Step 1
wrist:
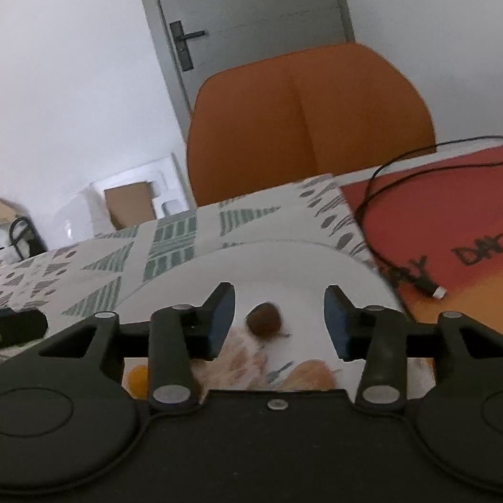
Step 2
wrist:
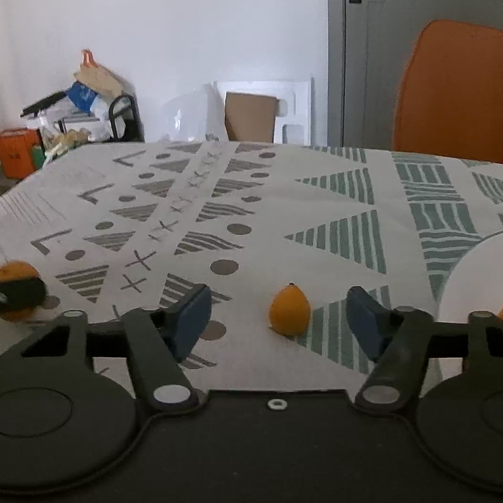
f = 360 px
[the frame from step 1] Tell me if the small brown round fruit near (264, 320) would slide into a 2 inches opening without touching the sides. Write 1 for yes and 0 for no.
1
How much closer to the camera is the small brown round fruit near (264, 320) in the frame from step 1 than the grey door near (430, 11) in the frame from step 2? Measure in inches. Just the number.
39.9
